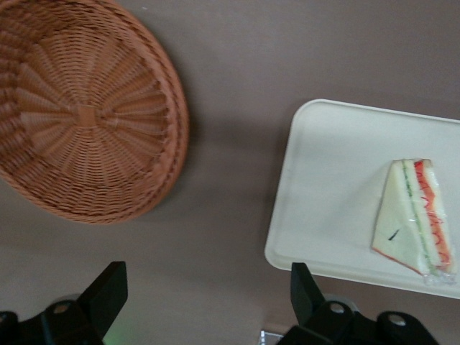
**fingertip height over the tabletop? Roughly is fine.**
The drop is 10 inches.

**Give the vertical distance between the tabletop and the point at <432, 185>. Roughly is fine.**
Its height is 1 inch.

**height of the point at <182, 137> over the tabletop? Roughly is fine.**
It's 2 inches up.

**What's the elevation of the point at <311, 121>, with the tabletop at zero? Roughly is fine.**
Its height is 0 inches.

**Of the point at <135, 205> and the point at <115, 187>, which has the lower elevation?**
The point at <115, 187> is lower.

